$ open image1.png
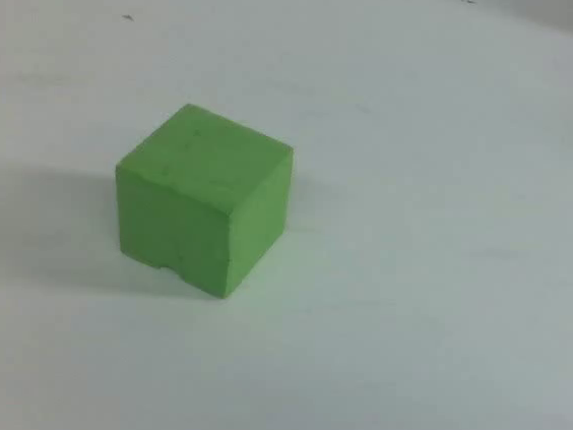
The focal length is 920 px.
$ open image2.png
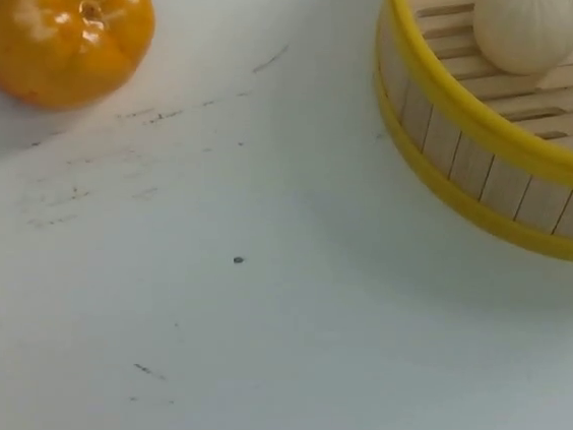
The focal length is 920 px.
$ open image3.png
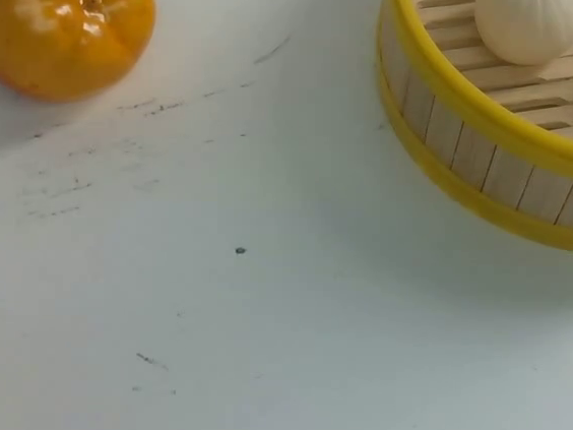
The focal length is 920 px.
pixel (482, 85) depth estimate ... 404 millimetres
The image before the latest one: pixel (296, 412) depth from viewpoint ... 365 millimetres
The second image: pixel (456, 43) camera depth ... 428 millimetres
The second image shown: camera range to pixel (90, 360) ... 377 millimetres
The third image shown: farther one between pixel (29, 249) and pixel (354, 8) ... Pixel (354, 8)
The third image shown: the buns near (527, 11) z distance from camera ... 398 millimetres
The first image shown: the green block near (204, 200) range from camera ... 242 millimetres
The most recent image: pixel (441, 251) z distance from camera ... 406 millimetres
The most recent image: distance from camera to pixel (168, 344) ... 379 millimetres
